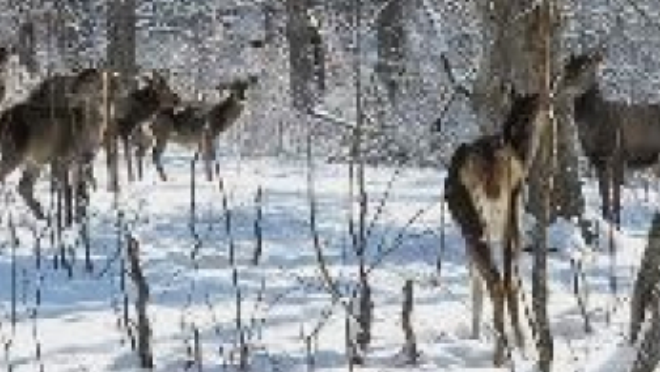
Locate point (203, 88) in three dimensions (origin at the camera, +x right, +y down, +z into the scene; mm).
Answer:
(-2018, -1550, 28597)

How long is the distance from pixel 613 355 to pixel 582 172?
14.0 m

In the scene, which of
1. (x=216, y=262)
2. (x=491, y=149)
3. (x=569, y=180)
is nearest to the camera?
(x=491, y=149)

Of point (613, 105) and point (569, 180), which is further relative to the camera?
point (613, 105)

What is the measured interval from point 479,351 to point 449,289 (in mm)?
1986

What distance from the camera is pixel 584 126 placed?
18.5 metres

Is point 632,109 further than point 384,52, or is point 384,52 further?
point 384,52

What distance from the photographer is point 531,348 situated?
957cm

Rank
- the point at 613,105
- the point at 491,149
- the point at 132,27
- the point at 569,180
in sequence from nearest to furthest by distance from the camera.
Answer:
1. the point at 491,149
2. the point at 569,180
3. the point at 613,105
4. the point at 132,27

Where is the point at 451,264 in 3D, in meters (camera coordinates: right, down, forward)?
(0.85, 0.55, 12.54)

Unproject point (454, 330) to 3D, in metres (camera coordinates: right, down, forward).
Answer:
(0.70, 0.81, 10.02)

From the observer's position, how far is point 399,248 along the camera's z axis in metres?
12.9

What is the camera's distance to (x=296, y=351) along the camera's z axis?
359 inches

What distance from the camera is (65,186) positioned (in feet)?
44.1

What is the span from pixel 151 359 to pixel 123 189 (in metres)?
7.65

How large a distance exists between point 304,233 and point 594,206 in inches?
149

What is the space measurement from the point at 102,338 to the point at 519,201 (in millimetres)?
2391

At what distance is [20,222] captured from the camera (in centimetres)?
1331

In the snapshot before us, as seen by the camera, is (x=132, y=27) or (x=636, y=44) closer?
(x=132, y=27)

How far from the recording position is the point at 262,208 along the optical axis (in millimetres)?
14607

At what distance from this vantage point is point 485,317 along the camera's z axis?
1043 cm

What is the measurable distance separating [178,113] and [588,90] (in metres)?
4.85

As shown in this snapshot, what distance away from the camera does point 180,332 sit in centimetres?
947
